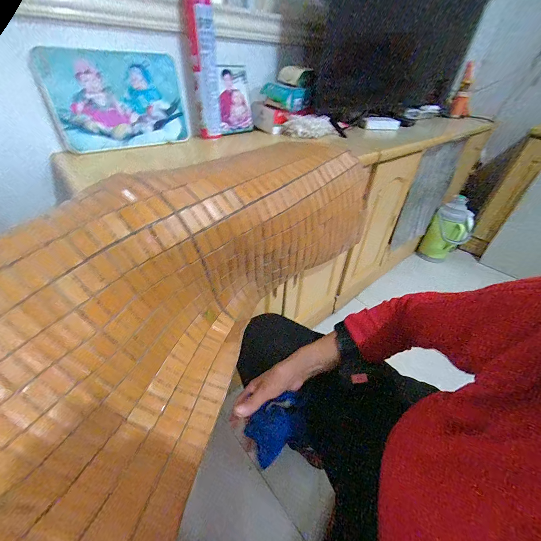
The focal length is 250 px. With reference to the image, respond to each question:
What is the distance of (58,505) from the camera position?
0.241 metres

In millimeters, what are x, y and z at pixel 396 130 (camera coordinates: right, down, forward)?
(545, -603, 1091)

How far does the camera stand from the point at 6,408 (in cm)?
29.6

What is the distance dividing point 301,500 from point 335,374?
488 millimetres

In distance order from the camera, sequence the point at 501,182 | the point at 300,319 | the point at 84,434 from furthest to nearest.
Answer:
1. the point at 501,182
2. the point at 300,319
3. the point at 84,434

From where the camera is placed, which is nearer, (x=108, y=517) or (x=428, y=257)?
(x=108, y=517)

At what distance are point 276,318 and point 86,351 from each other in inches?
12.71

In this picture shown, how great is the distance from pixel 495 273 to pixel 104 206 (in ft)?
6.597

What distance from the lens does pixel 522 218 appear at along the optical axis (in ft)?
4.722

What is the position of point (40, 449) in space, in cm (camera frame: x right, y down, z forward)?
(-25.9, 20.2, 28.4)

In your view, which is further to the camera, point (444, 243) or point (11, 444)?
point (444, 243)

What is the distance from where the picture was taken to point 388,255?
1421 mm

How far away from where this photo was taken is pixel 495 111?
1.961 m

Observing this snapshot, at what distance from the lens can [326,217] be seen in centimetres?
61.2

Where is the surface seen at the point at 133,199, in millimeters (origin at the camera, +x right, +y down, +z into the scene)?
(-203, -105, 373)

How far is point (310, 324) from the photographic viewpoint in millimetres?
1152

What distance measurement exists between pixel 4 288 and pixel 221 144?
0.679 m

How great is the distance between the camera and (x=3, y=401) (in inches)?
11.68

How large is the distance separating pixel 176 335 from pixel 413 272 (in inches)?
58.65

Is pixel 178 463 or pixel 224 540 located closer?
pixel 178 463

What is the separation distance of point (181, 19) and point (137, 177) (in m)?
0.472

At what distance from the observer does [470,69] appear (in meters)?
1.537

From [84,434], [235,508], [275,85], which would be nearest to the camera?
[84,434]
